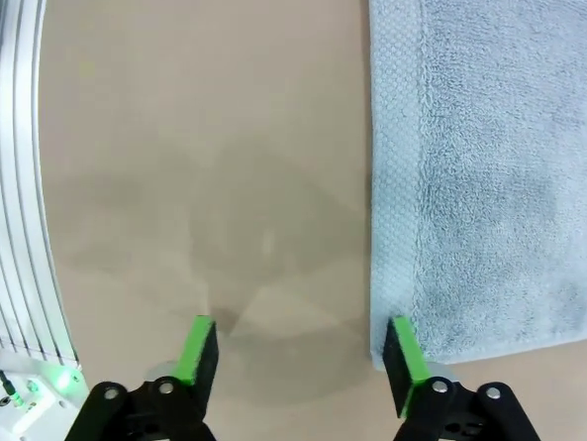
Could you estimate how far pixel (x=442, y=15) is from the camera, in inches? A rough figure will do. Digits only. -> 5
What's the camera depth reading for pixel (x=148, y=168), in inches? A rough figure will do. Digits only. -> 5
What is the distance between the camera and pixel (x=463, y=404), in inches? A rough figure will do. Digits only. -> 3
Guess how far pixel (x=176, y=198) is from the lens. Report lengths in inches. A rough figure will do. Digits only. -> 6
Distance, pixel (x=579, y=71) to pixel (x=148, y=168), in inches? A rough figure will do. Digits only. -> 8
Pixel (x=579, y=71) is how far from the camera, in inches? A rough figure will do. Digits only. -> 4
What's the camera's distance to pixel (x=217, y=7), in inches? A rough figure will do. Digits only. -> 5
Q: distance between pixel (x=176, y=198) and pixel (x=113, y=104), in inches? A rough figure will do. Digits only. -> 2
